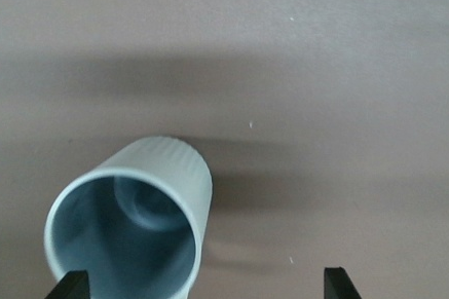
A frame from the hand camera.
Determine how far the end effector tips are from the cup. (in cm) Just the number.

14.6

